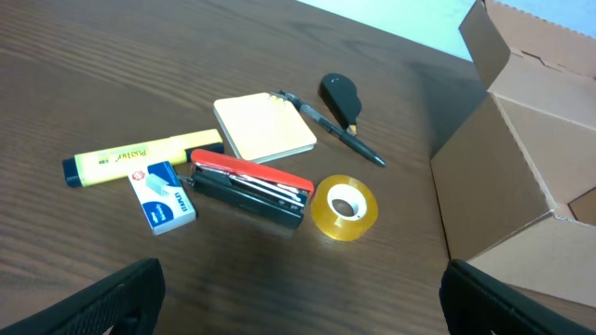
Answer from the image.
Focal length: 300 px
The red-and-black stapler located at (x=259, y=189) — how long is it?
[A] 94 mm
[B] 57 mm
A
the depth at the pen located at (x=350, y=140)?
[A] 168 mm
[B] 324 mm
B
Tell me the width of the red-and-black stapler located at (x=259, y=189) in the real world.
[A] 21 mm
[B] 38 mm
B
